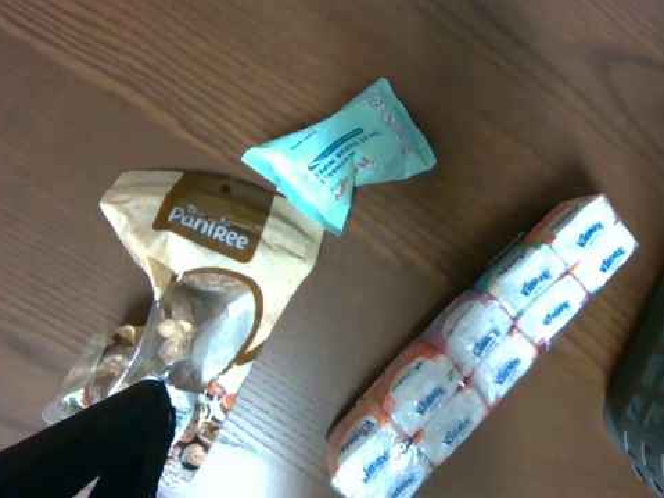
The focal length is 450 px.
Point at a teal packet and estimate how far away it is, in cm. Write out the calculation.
Location: (362, 149)
Edge pixels: (286, 196), (409, 116)
Size in the image = √((409 - 286)² + (196 - 116)²) = 147 px
Actual size ≈ 11.6 cm
Depth = focal length · actual size / size in the image = 450 · 11.6 / 147 = 35.5 cm
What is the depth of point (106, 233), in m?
0.338
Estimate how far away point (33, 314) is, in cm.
32.8
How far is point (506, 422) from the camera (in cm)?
38.0
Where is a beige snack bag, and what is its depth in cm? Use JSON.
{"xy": [221, 242], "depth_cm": 31.0}
